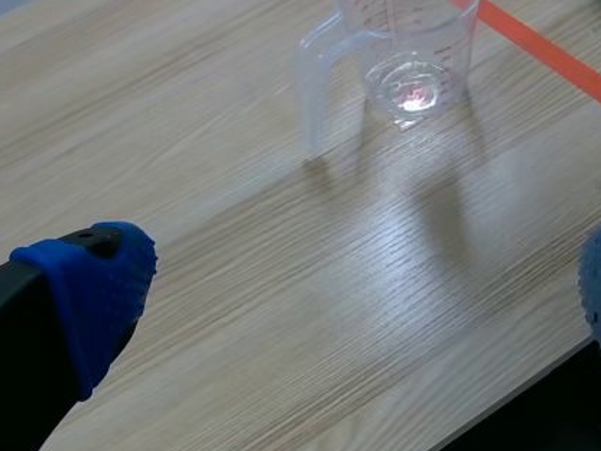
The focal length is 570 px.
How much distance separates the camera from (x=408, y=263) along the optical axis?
0.333 meters

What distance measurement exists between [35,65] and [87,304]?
51.9cm

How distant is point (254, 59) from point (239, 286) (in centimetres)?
21.3

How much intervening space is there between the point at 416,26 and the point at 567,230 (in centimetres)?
18.4

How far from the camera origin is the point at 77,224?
0.411 m

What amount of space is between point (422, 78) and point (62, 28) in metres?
0.388

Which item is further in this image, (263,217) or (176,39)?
(176,39)

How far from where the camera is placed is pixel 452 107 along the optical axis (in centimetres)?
39.4

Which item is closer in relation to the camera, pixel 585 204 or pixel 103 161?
pixel 585 204

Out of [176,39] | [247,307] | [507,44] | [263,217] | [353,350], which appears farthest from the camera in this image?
[176,39]

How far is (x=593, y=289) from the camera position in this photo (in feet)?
0.339

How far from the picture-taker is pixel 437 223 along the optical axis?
0.344 metres

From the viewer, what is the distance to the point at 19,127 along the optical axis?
1.607 ft

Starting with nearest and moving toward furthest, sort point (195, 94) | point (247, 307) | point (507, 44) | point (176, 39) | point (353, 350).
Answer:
1. point (353, 350)
2. point (247, 307)
3. point (507, 44)
4. point (195, 94)
5. point (176, 39)

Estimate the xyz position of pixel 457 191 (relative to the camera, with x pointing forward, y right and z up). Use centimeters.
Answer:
(35.4, 9.9, 2.1)

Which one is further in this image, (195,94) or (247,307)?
(195,94)

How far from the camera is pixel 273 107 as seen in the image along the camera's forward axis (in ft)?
1.422

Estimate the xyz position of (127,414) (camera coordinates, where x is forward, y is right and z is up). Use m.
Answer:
(0.320, -0.096, -0.106)

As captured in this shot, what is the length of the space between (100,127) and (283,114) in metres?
0.155

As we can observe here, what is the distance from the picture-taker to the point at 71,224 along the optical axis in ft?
1.353

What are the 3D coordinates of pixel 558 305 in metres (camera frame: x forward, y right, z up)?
(0.298, 0.138, -0.043)

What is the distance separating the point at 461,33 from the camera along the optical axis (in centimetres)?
33.6

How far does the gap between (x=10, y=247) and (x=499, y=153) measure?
345 millimetres
